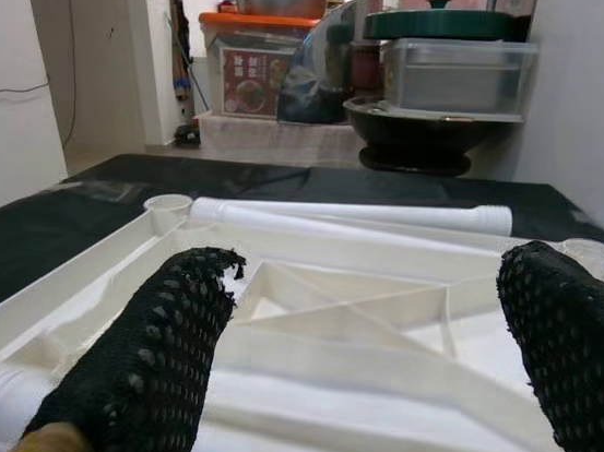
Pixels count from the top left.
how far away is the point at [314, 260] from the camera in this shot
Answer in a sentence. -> From the lens, the point at [314, 260] is about 45.2 centimeters away.
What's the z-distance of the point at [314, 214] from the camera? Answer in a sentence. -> In this image, the depth of the point at [314, 214] is roughly 53.7 centimeters.
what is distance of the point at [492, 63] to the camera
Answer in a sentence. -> The distance from the camera to the point at [492, 63] is 86.1 centimeters.
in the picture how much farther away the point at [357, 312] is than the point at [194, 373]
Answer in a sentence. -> The difference in camera distance, the point at [357, 312] minus the point at [194, 373], is 25.9 centimeters.
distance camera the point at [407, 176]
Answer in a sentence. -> The point at [407, 176] lies at roughly 79.4 centimeters from the camera.
